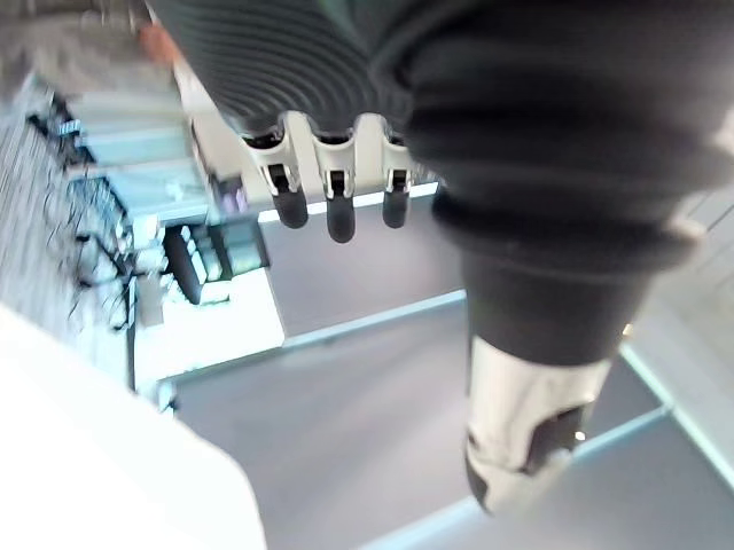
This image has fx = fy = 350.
distant one of the spot at (317, 108), the spot at (32, 177): the spot at (32, 177)
the spot at (88, 474) depth (from camera): 16cm
nearer of the spot at (23, 180) and the spot at (51, 406): the spot at (51, 406)
camera range to the spot at (489, 69): 4cm
distance between the spot at (596, 76) and the spot at (317, 108): 5cm
